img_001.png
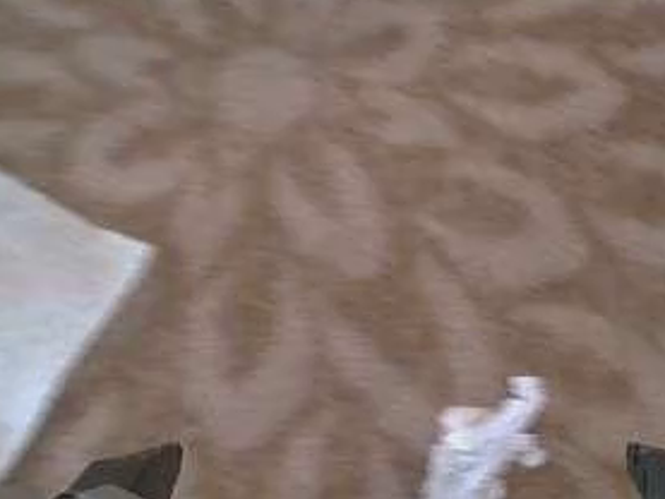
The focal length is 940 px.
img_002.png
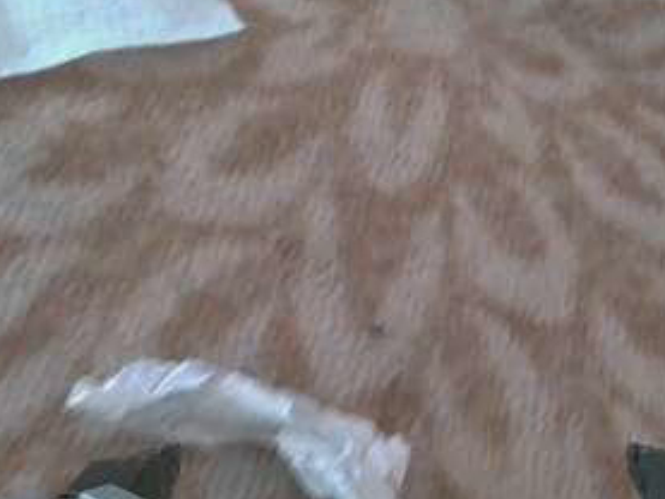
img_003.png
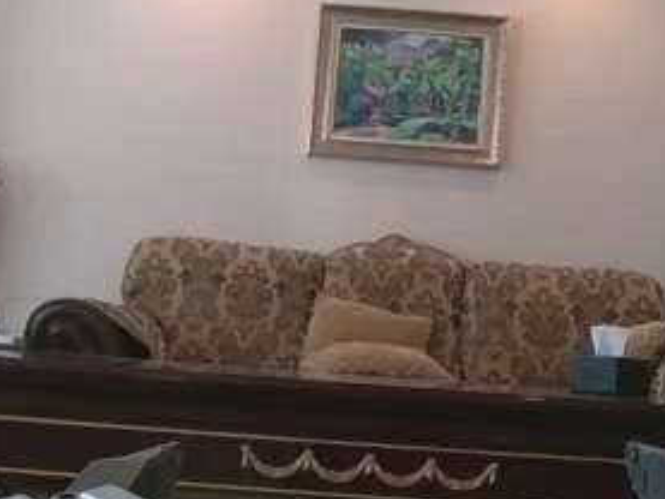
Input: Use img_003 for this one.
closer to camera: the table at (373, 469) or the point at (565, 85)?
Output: the table at (373, 469)
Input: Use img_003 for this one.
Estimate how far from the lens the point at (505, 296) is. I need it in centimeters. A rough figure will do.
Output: approximately 345 centimetres
